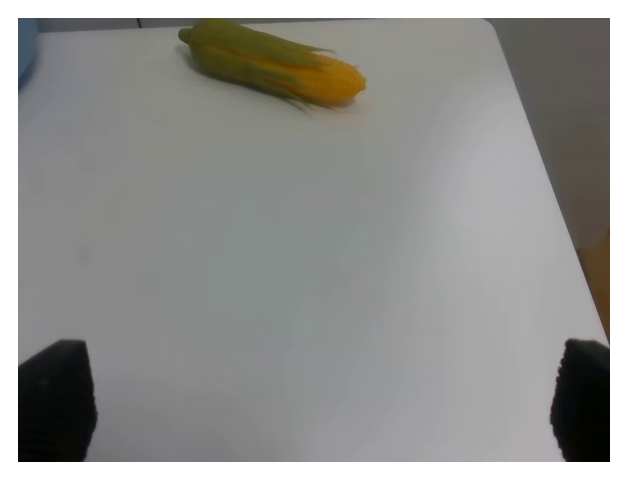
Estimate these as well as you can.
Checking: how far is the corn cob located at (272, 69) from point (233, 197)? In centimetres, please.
Roughly 14.5 cm in a straight line.
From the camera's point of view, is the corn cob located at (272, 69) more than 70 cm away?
No.
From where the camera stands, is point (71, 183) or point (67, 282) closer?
It's point (67, 282).
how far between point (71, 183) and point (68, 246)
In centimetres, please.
I get 6.9 cm.
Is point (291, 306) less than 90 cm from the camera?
Yes.
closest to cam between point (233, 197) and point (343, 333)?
Should be point (343, 333).
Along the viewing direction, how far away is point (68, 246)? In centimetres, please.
The depth is 37.8 cm.
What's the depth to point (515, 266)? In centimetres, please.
Depth: 38.4 cm.
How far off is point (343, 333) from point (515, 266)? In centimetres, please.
approx 15.6 cm
